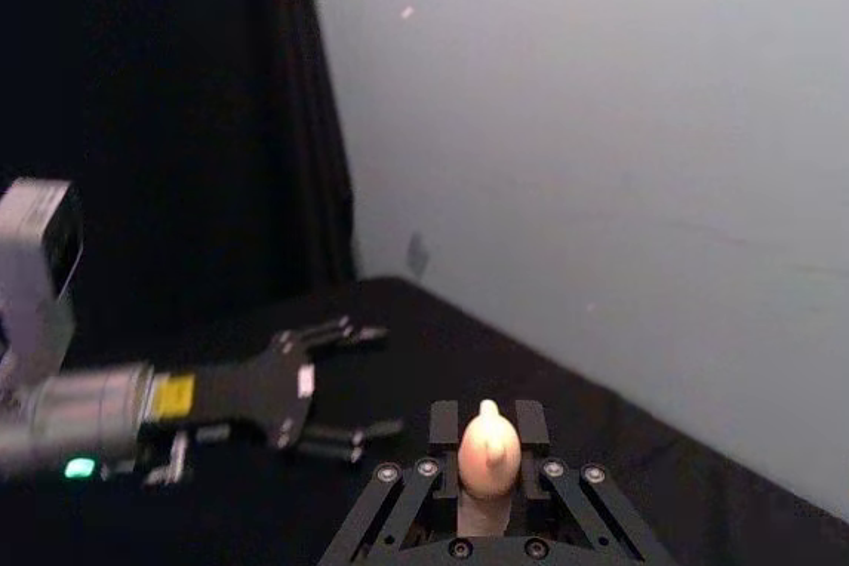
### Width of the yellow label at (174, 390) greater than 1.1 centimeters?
Yes.

